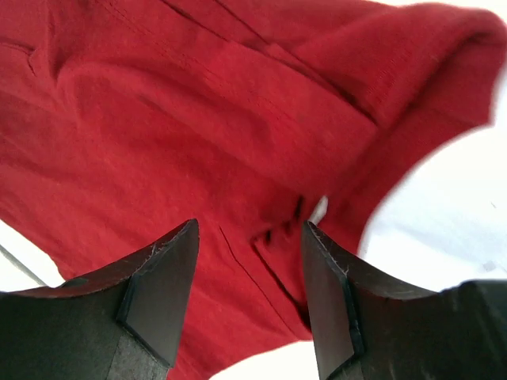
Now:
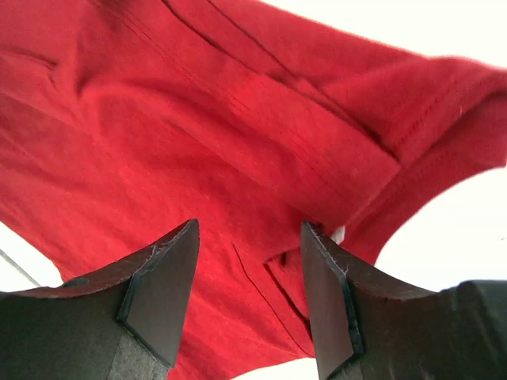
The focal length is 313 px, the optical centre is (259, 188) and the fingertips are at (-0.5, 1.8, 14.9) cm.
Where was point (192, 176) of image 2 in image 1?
[171, 155]
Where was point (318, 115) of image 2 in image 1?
[290, 80]
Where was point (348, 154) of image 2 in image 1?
[321, 118]
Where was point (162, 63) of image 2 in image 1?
[134, 39]
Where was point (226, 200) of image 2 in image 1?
[207, 178]
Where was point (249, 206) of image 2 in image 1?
[229, 182]
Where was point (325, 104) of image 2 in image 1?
[298, 68]
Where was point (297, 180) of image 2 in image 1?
[270, 148]
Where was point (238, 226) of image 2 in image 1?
[221, 205]
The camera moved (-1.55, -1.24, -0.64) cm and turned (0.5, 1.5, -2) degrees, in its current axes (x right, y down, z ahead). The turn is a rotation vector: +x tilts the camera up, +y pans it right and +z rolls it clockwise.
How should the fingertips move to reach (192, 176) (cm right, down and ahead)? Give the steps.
Match in image 1: (171, 155)
Lens distortion: small
With the camera's turn undone = (171, 155) rotated by (-0.5, -1.5, 2) degrees = (163, 154)
Parallax in x = 163 - 192 = -29 px
Pixels from centre = 163 - 259 = -96 px
Depth = (focal length × move right - pixels from centre × move ahead) / parallax = (313 × (-1.55) - (-96) × (-0.64)) / (-29) = (-485.15 - 61.44) / (-29) = -546.59 / (-29) = 18.8 cm
Right of the camera = (x - centre x) × depth / focal length = (192 - 259) × 18.8 / 313 = -4.0 cm
Down from the camera = (y - centre y) × depth / focal length = (176 - 188) × 18.8 / 313 = -0.7 cm
From the fingertips = (right, down, depth) - fingertips = (-4.0, -0.7, 18.8) - (-0.5, 1.8, 14.9) = (-3.5, -2.5, 3.9) cm
Between the fingers? no
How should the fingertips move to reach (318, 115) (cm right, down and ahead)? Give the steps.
Match in image 1: (290, 80)
Lens distortion: small
With the camera's turn undone = (290, 80) rotated by (-0.5, -1.5, 2) degrees = (285, 84)
Parallax in x = 285 - 318 = -33 px
Pixels from centre = 285 - 259 = 26 px
Depth = (focal length × move right - pixels from centre × move ahead) / parallax = (313 × (-1.55) - 26 × (-0.64)) / (-33) = (-485.15 - (-16.64)) / (-33) = -468.51 / (-33) = 14.2 cm
Right of the camera = (x - centre x) × depth / focal length = (318 - 259) × 14.2 / 313 = 2.7 cm
Down from the camera = (y - centre y) × depth / focal length = (115 - 188) × 14.2 / 313 = -3.3 cm
From the fingertips = (right, down, depth) - fingertips = (2.7, -3.3, 14.2) - (-0.5, 1.8, 14.9) = (3.2, -5.1, -0.7) cm
Between the fingers? no
